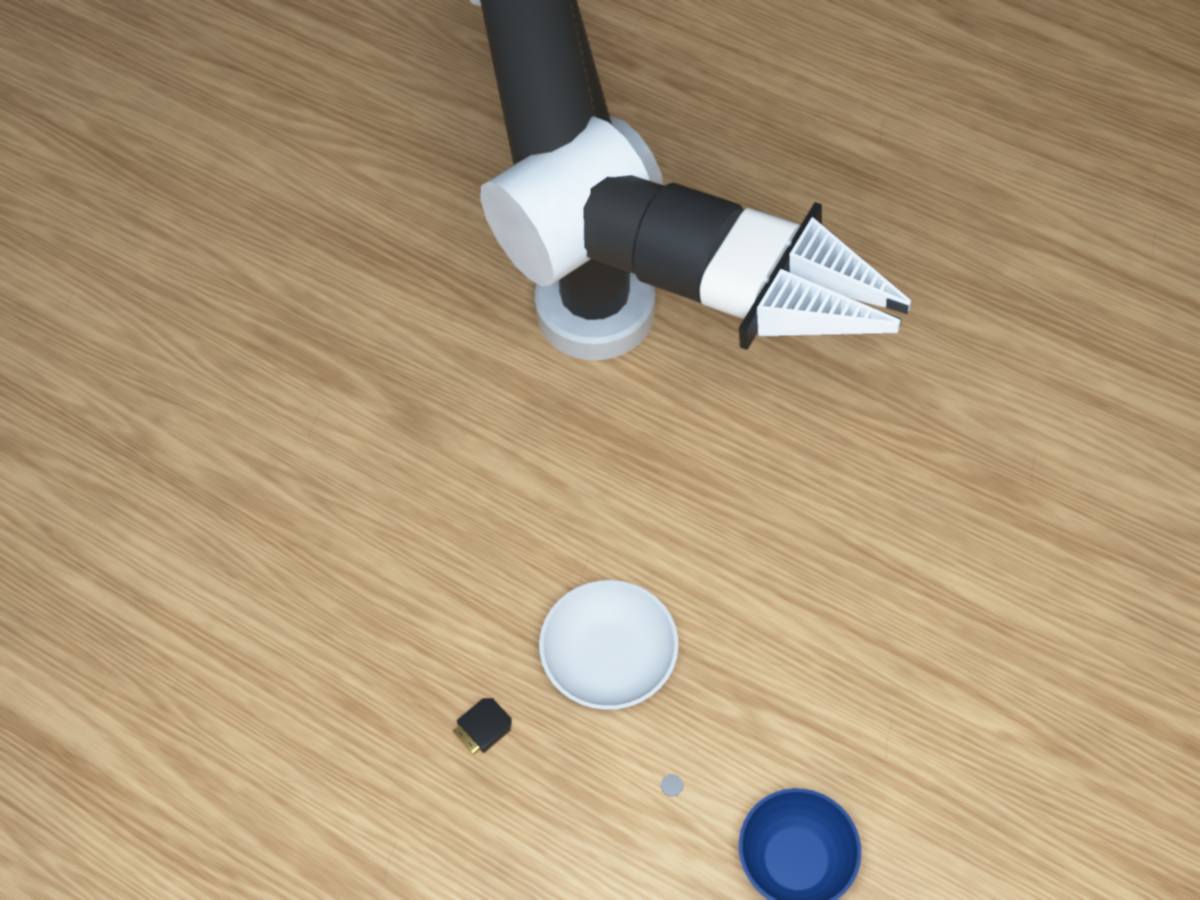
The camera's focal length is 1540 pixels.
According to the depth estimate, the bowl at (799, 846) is 3.9 ft from the camera.
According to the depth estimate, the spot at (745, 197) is 5.0 ft from the camera.
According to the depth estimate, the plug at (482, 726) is 4.1 ft from the camera.
